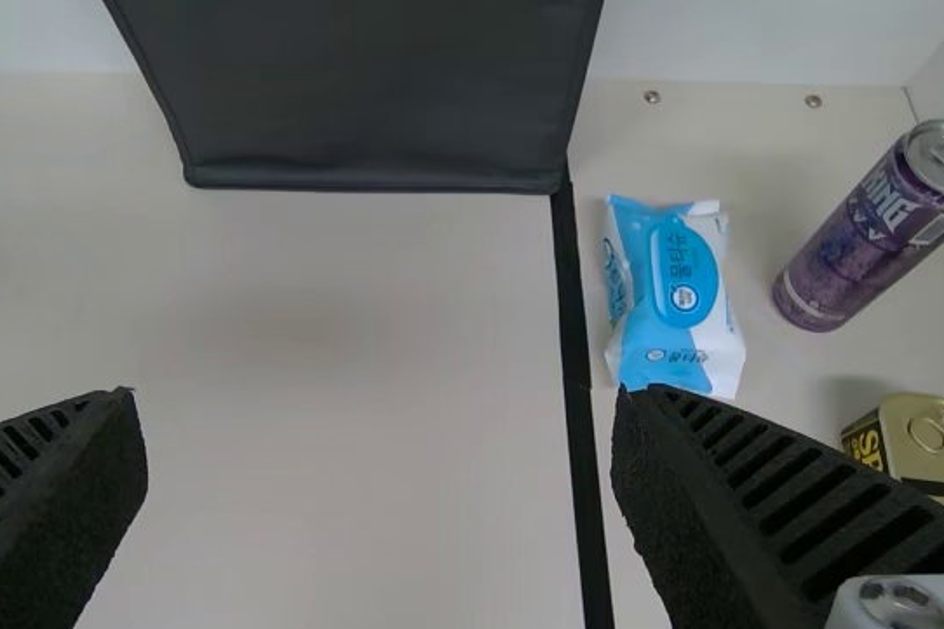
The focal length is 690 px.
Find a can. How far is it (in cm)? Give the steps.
Pixel: (871, 250)
Endpoints: (854, 190), (915, 265)
Size in the image = √((915 - 854)² + (265 - 190)²) = 97 px
Actual size ≈ 5.8 cm
Distance = focal length × actual size / size in the image = 690 × 5.8 / 97 = 41.3 cm
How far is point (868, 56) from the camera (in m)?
0.581
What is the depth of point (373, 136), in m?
0.498
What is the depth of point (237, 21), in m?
0.403
